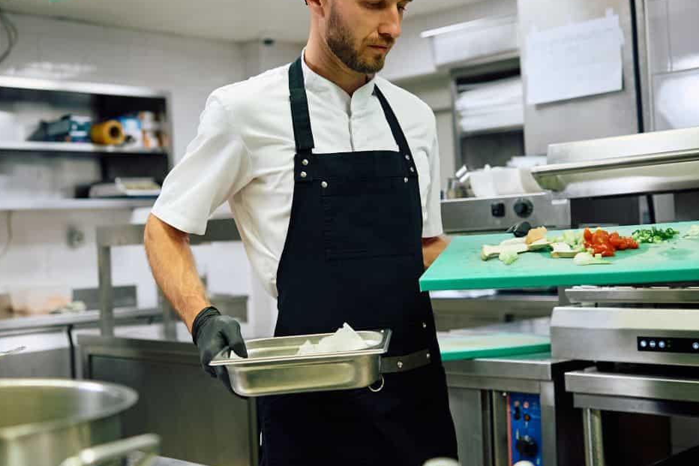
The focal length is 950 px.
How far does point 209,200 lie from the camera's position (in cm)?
187

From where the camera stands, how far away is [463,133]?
573cm

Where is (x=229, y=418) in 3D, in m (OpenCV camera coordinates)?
(-0.42, 0.66, 3.33)

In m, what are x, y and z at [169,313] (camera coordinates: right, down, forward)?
(-0.77, 0.34, 4.02)

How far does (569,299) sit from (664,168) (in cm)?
40

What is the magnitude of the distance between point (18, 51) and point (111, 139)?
803 mm

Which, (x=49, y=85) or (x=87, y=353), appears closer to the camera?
(x=87, y=353)

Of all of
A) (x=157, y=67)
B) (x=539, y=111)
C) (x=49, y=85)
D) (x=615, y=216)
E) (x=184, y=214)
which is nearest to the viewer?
(x=184, y=214)

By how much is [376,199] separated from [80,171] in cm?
465

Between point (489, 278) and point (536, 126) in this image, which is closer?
point (489, 278)

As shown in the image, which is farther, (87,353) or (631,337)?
(87,353)

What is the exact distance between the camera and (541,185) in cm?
269

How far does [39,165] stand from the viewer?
597 cm

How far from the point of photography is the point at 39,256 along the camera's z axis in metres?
5.98

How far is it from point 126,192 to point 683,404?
14.4 feet

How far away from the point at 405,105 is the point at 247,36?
5147 mm

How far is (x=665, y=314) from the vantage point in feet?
7.37

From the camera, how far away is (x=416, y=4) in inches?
254

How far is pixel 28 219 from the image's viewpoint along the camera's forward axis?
5.91 meters

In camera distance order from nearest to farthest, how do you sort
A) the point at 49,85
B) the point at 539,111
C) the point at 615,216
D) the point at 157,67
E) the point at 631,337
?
the point at 631,337
the point at 615,216
the point at 539,111
the point at 49,85
the point at 157,67

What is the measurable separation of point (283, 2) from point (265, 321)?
6.55 ft

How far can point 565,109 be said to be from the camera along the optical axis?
3.66 meters

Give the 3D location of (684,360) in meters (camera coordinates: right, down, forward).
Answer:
(0.74, 0.28, 2.21)
